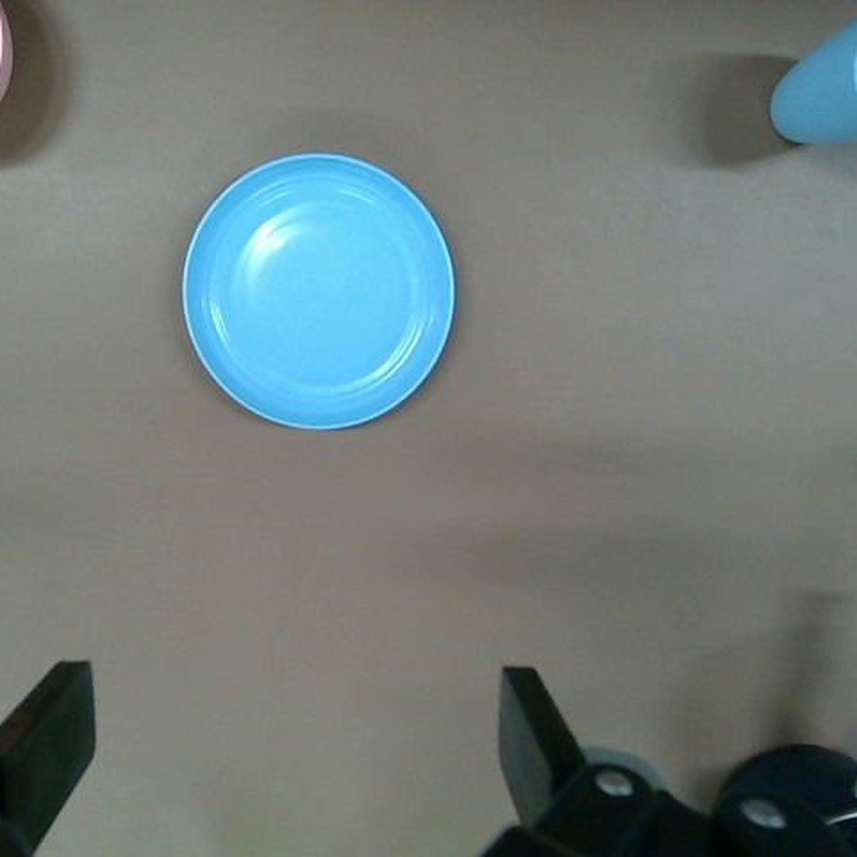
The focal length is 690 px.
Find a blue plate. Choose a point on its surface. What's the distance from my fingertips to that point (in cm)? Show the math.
Where the fingertips would meet: pixel (303, 682), depth ≈ 16.4 cm
Blue plate: pixel (318, 293), depth ≈ 51.8 cm
Ahead = object depth - fingertip depth = 51.8 - 16.4 = 35.4 cm
Right of the fingertips ≈ -1.2 cm
Down from the fingertips ≈ -16.3 cm
Straight-line distance = sqrt(ahead^2 + right^2 + down^2) = sqrt(35.4^2 + (-1.2)^2 + (-16.3)^2) = 39.0 cm
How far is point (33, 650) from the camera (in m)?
0.587
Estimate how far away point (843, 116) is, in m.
0.429
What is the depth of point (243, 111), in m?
0.499
